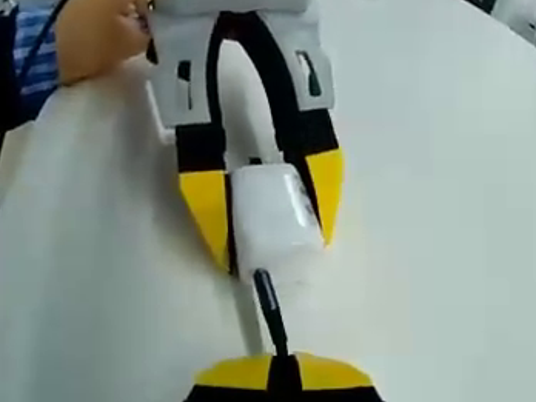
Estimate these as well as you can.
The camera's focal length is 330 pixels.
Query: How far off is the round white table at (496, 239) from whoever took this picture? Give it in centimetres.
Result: approx. 18.8 cm
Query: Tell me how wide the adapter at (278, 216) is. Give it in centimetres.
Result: approx. 3.5 cm
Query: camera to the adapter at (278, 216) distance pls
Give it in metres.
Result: approx. 0.139 m
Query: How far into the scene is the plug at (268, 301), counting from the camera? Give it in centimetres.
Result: approx. 13.1 cm
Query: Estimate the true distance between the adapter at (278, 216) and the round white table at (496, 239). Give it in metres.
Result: approx. 0.157 m
